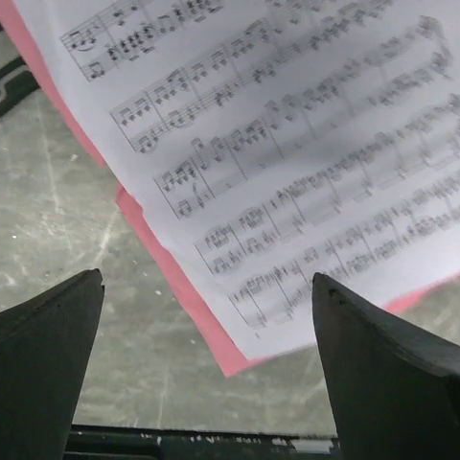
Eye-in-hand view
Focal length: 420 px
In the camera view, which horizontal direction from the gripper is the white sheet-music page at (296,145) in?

right

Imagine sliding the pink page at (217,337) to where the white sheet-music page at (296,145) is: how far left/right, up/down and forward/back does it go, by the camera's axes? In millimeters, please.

47 millimetres to the right; 123 millimetres up; 45 millimetres back

